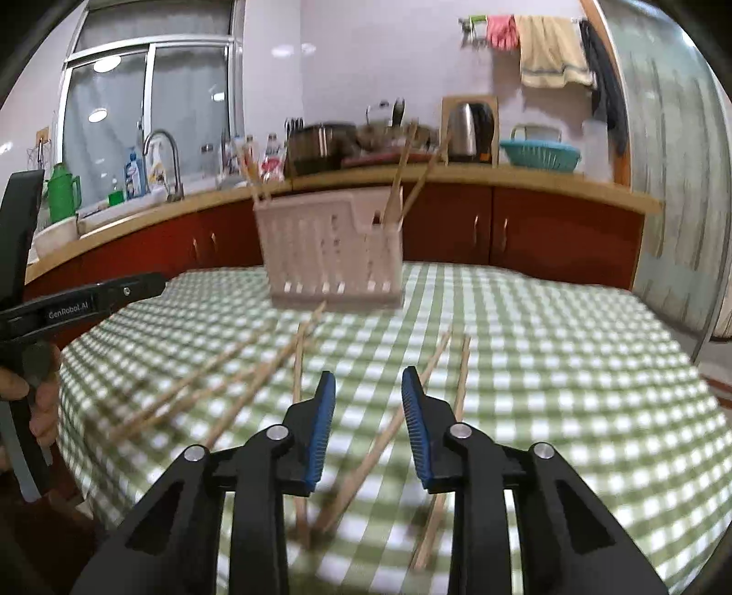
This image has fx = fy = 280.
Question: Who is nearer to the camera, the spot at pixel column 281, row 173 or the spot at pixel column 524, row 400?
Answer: spot at pixel column 524, row 400

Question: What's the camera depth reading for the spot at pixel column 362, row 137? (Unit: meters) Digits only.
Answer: 0.903

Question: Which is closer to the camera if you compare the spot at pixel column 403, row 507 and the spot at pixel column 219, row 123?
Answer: spot at pixel column 403, row 507

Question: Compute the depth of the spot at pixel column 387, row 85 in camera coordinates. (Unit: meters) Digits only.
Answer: 1.083

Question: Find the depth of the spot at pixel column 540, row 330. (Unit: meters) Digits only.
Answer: 0.285

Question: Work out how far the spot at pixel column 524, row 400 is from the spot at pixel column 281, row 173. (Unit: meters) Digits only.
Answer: 1.314

